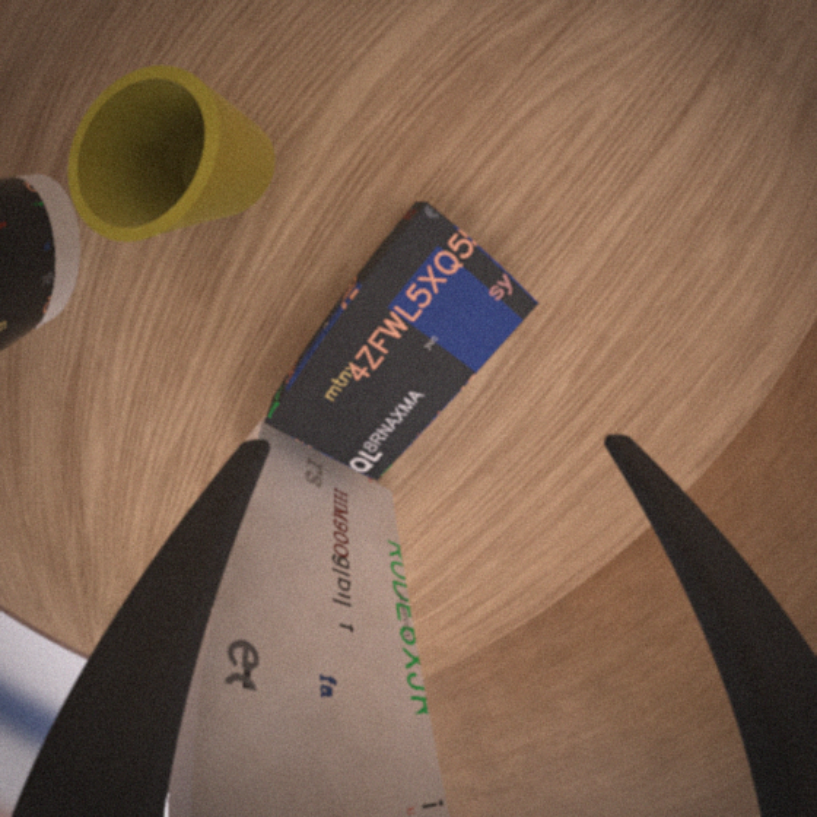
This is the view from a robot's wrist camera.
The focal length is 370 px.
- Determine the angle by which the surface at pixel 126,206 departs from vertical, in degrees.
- ~1 degree
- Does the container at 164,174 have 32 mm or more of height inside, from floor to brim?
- yes
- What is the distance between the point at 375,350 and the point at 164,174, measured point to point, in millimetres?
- ~85 mm
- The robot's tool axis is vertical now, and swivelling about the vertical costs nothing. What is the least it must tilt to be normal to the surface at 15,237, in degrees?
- ~90 degrees
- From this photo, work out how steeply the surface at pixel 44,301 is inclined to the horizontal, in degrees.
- ~89 degrees
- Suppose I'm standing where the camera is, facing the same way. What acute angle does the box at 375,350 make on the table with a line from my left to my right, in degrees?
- ~51 degrees
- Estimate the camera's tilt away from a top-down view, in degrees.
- ~33 degrees
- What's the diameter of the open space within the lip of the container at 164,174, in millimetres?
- ~30 mm
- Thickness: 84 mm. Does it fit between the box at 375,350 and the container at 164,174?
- no
